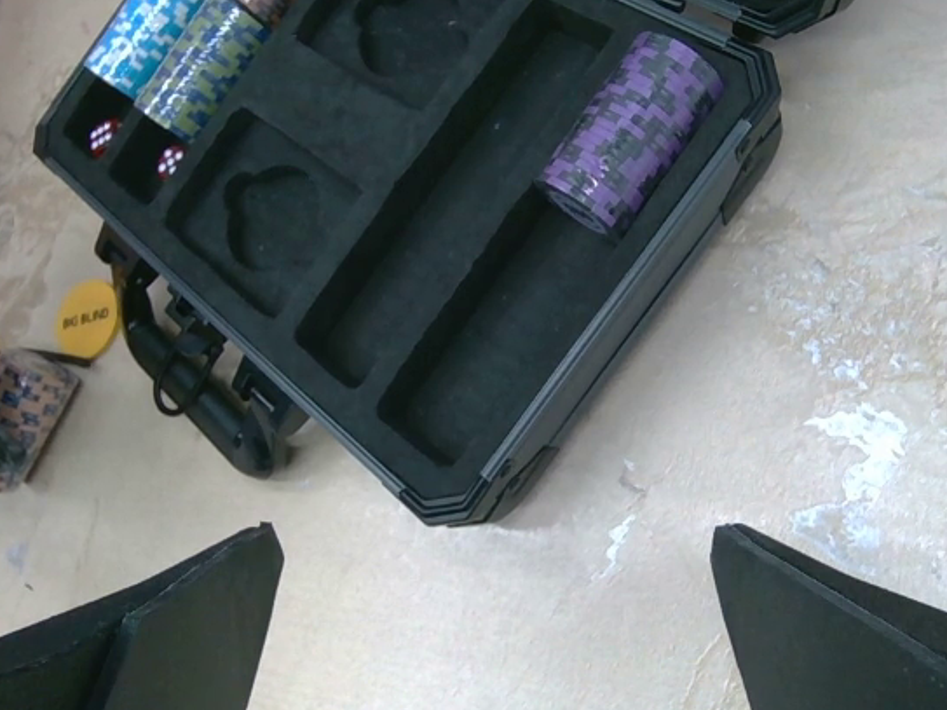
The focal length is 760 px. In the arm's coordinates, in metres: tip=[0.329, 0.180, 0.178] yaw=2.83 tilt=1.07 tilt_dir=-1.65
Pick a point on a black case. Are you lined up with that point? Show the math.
Black case: pixel (353, 238)
Going straight down, the gripper lands at: (659, 553)
Gap right in the picture ≈ -0.107 m
Gap up in the picture ≈ 0.126 m
Picture right, in the arm's axes = (cos(yaw), sin(yaw)) = (cos(2.83), sin(2.83)) = (-0.952, 0.307)
Picture up, in the arm's axes = (-sin(yaw), cos(yaw)) = (-0.307, -0.952)
Move = gap right × picture right + gap up × picture up = -0.107 × (-0.952, 0.307) + 0.126 × (-0.307, -0.952) = (0.063, -0.153) m
Target = tip + move = (0.329, 0.180) + (0.063, -0.153) = (0.392, 0.027) m
Length of the move = √(0.063² + (-0.153)²) = 0.165 m
Lined up (within 0.02 m)? 0.165 ≥ 0.02, so no
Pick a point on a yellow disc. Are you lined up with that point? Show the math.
Yellow disc: pixel (89, 304)
Going straight down, the gripper lands at: (659, 553)
Gap right in the picture ≈ -0.315 m
Gap up in the picture ≈ 0.143 m
Picture right, in the arm's axes = (cos(yaw), sin(yaw)) = (cos(2.83), sin(2.83)) = (-0.952, 0.307)
Picture up, in the arm's axes = (-sin(yaw), cos(yaw)) = (-0.307, -0.952)
Move = gap right × picture right + gap up × picture up = -0.315 × (-0.952, 0.307) + 0.143 × (-0.307, -0.952) = (0.256, -0.233) m
Target = tip + move = (0.329, 0.180) + (0.256, -0.233) = (0.585, -0.053) m
Length of the move = √(0.256² + (-0.233)²) = 0.346 m
Lined up (within 0.02 m)? 0.346 ≥ 0.02, so no
